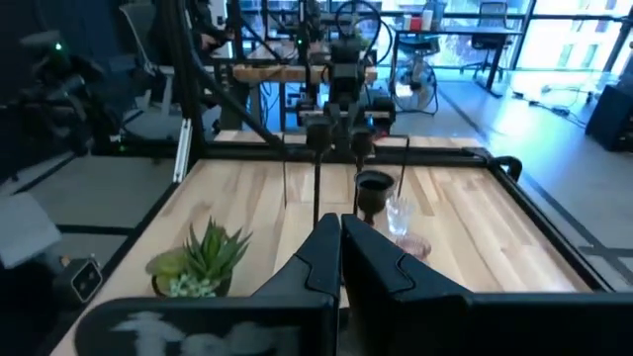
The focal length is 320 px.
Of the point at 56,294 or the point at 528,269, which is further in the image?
the point at 528,269

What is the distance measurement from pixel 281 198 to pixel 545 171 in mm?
2602

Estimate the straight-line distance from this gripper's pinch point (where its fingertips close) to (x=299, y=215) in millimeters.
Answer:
478

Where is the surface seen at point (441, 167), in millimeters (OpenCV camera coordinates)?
(315, -28, 794)

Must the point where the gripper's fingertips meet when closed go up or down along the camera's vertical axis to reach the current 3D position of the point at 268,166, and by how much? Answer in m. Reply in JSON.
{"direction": "up", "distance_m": 0.049}

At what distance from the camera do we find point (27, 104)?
0.602 metres

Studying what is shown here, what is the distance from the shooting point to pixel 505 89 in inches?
165.56

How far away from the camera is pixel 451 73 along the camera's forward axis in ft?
15.058

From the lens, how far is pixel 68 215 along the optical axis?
195.2cm

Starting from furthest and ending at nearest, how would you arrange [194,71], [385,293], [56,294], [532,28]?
[532,28] > [194,71] > [56,294] > [385,293]

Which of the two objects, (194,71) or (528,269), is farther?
(194,71)

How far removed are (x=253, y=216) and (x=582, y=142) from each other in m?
3.502

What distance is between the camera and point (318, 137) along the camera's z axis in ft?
0.968

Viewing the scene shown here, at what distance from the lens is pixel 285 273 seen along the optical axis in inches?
2.62

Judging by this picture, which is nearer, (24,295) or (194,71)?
(24,295)

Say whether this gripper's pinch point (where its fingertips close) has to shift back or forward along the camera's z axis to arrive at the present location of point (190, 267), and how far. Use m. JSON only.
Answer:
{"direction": "forward", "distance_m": 0.286}

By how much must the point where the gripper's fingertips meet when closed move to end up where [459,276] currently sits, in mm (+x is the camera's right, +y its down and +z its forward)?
(214, 132, 386)

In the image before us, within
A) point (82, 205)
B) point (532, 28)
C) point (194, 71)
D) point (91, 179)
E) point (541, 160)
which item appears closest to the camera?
point (194, 71)

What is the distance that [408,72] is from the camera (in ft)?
11.122

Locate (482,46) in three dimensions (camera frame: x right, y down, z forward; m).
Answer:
(2.055, -1.611, 3.902)

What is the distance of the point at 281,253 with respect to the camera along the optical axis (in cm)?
52.2

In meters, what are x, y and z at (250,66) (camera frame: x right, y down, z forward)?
(-0.333, -0.592, 1.698)

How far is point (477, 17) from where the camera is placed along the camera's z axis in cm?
400.8

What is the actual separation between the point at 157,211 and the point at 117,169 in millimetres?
2160

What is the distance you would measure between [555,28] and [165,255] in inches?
210.39

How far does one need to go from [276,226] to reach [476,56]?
179.76 inches

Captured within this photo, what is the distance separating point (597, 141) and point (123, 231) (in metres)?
3.887
